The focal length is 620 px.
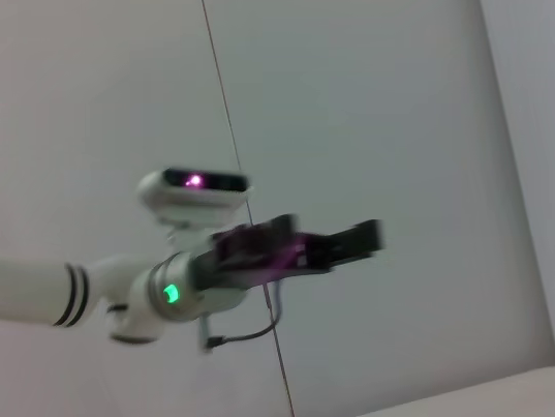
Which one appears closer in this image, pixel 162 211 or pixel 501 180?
pixel 162 211

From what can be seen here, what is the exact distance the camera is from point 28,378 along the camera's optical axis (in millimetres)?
800

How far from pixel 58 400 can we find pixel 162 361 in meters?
0.141

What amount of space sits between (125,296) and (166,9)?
1.453ft

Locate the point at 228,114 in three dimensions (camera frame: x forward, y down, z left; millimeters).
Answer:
(819, -123, 63)

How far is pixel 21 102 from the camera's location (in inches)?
31.35

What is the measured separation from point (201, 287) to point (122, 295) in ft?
0.274

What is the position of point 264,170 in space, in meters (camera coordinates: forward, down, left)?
(0.823, -0.050, 0.018)

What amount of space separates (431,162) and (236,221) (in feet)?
0.894

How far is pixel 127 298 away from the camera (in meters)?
0.513

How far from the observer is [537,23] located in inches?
28.82

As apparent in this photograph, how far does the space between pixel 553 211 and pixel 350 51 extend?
32.6 centimetres

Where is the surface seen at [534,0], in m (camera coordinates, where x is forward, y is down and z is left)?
(0.730, -0.237, -0.293)

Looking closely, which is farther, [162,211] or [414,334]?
[414,334]

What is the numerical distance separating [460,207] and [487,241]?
0.059 meters

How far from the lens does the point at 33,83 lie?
797mm

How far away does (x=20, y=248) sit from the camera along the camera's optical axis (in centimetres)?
79.8

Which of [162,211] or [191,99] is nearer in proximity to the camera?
[162,211]

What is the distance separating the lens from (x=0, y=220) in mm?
795

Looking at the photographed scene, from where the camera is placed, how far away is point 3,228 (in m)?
0.796

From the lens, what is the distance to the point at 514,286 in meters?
0.853
